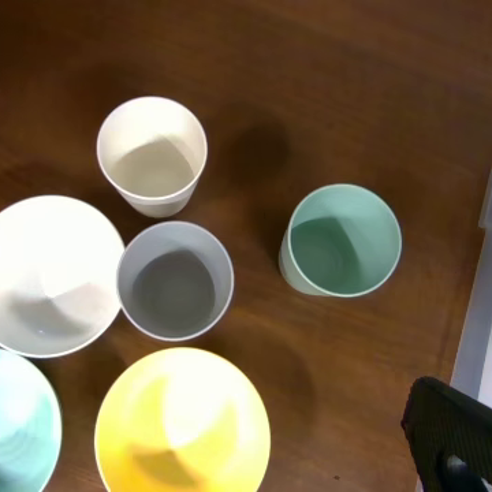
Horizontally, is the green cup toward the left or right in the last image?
Right.
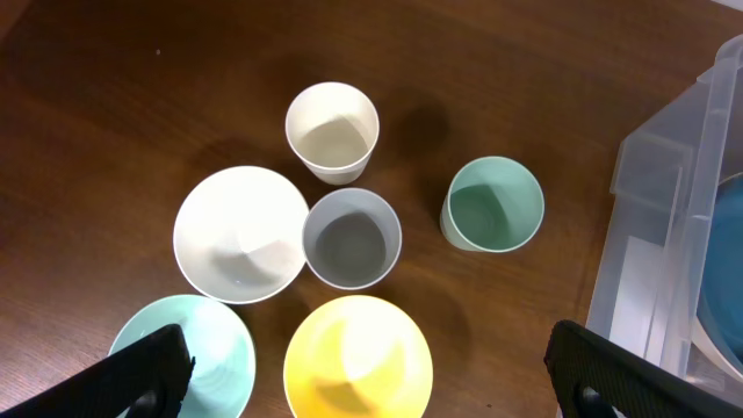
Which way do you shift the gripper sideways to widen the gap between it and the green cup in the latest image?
Left.
